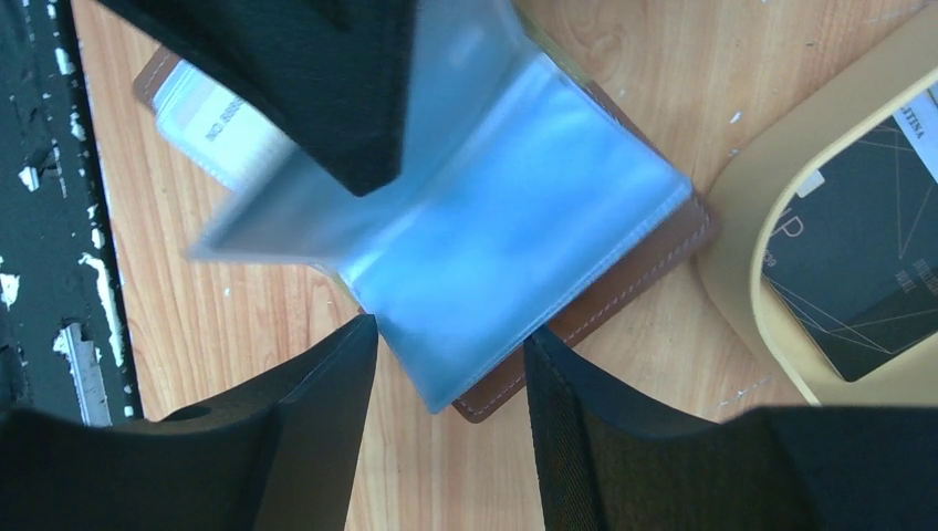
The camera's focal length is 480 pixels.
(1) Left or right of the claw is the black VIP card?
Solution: Pretty sure it's right.
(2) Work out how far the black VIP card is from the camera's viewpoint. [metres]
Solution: Depth: 0.151 m.
